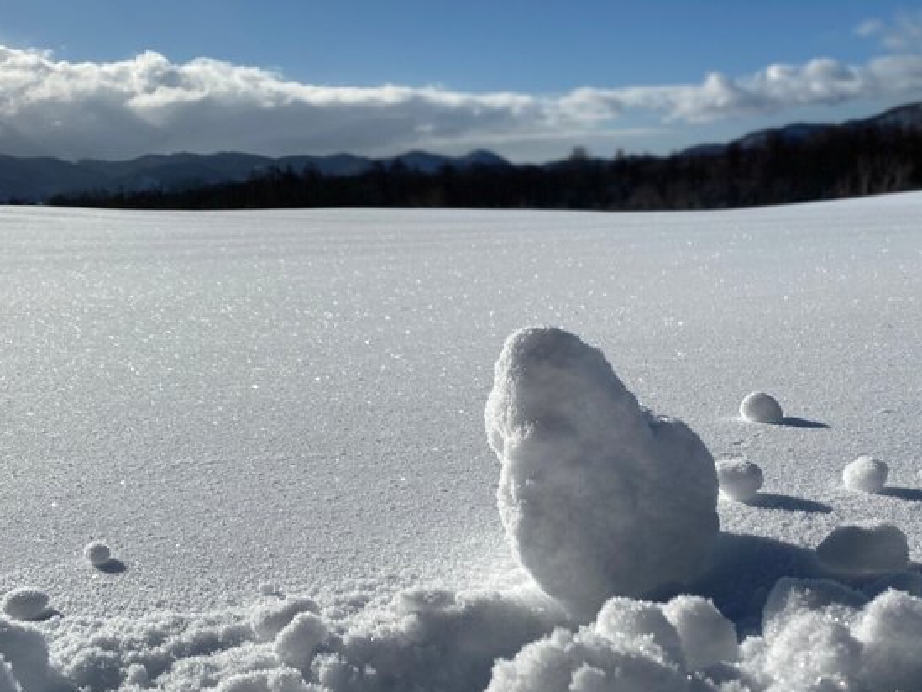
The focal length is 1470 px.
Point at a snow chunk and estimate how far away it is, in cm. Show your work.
Position in the image: (593, 476)
Edges: (509, 338), (660, 587)
Size in pixels = √((660 - 509)² + (587 - 338)²) = 291 px
Real size ≈ 29.0 cm
Distance from the camera = focal length · real size / size in pixels = 1470 · 29.0 / 291 = 146.5 cm
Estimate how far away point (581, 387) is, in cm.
149.6
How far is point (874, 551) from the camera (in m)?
1.429
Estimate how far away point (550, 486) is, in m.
1.453
